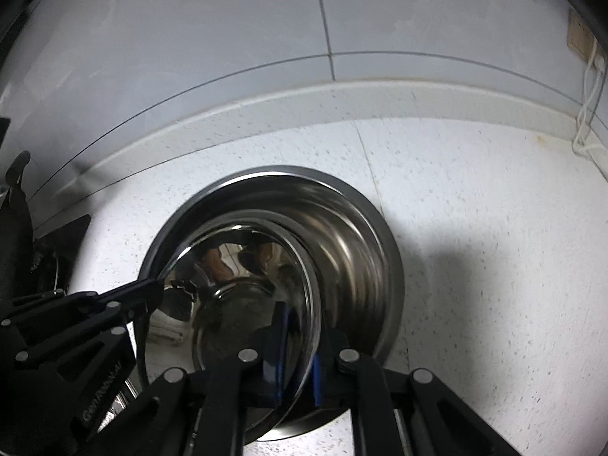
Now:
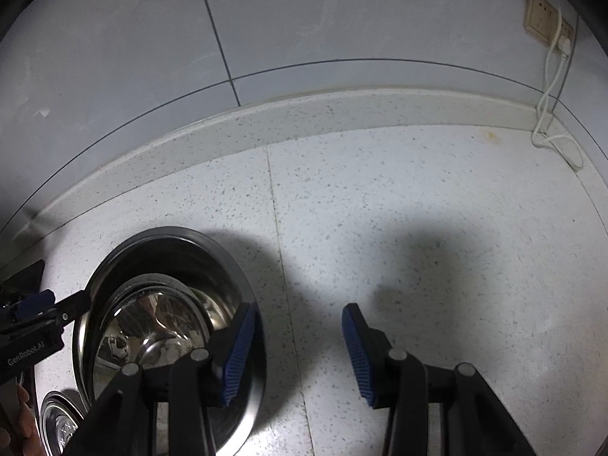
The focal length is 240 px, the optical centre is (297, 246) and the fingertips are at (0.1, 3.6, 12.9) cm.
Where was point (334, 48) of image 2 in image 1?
[421, 43]
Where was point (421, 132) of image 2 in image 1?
[485, 128]
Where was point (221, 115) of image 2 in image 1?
[317, 85]
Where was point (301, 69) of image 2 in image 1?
[393, 56]
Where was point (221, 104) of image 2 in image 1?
[318, 74]
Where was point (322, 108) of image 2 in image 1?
[407, 94]
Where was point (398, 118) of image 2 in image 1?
[467, 113]
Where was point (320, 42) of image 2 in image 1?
[410, 35]
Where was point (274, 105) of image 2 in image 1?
[367, 84]
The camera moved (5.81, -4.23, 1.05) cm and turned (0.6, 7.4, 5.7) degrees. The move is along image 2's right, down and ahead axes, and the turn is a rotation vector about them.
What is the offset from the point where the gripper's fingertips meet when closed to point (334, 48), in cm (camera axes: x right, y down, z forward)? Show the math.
Same point in image 1: (421, 43)
Lens distortion: too large to triangulate
Depth by eye ≈ 18.6 cm
Right of the camera ≈ 3.8 cm
Down from the camera ≈ -20.8 cm
Offset = (right, down, depth) − fingertips = (3.8, -20.8, 18.6) − (0.1, 3.6, 12.9) = (3.7, -24.4, 5.7) cm
Between the fingers? no
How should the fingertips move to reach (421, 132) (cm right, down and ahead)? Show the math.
Same point in image 1: (485, 128)
Lens distortion: too large to triangulate
Depth by eye ≈ 24.8 cm
Right of the camera ≈ 15.6 cm
Down from the camera ≈ -14.4 cm
Offset = (right, down, depth) − fingertips = (15.6, -14.4, 24.8) − (0.1, 3.6, 12.9) = (15.5, -18.0, 11.9) cm
Between the fingers? no
